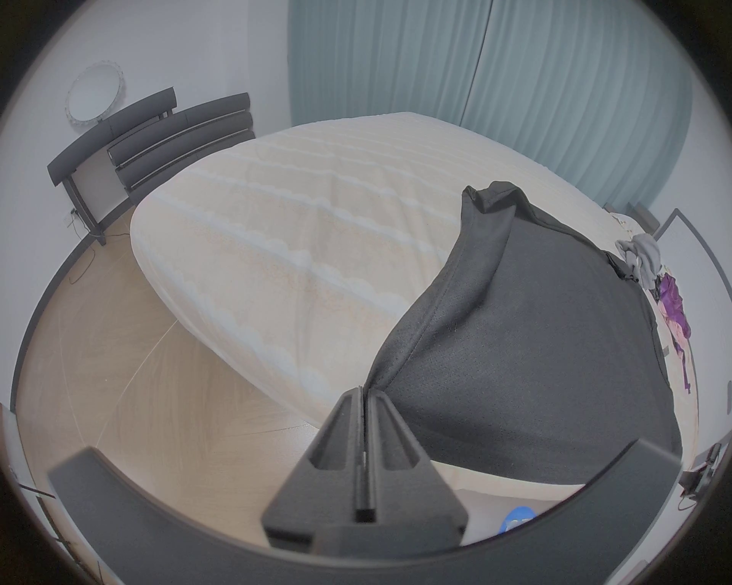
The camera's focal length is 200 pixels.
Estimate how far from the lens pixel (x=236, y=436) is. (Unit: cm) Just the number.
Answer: 37.9
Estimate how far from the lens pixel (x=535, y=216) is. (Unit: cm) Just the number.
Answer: 25.0
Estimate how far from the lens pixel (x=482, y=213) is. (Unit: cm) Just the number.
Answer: 22.7
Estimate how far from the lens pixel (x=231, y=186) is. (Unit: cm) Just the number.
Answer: 22.3
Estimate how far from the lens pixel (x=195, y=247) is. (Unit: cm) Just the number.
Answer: 15.8
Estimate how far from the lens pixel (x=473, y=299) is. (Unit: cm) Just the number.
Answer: 13.9
